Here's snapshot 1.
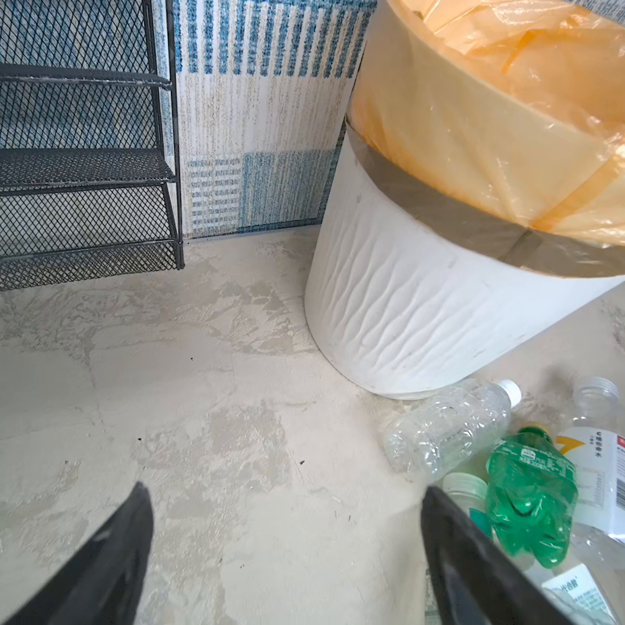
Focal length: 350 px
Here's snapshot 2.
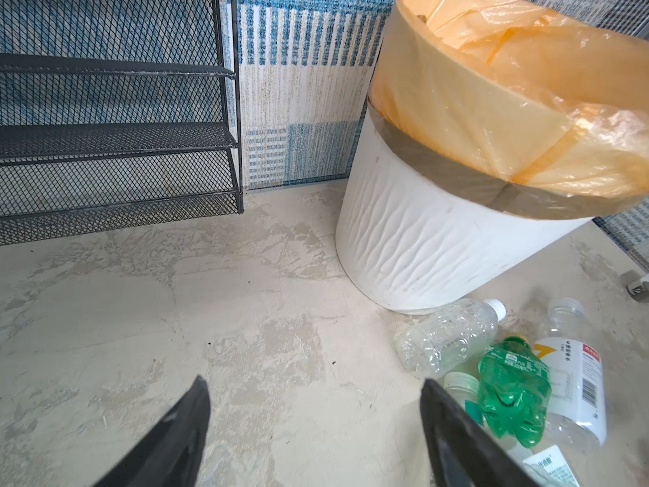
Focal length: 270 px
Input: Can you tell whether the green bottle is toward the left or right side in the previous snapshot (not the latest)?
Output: Right
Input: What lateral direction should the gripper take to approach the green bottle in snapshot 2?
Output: Right
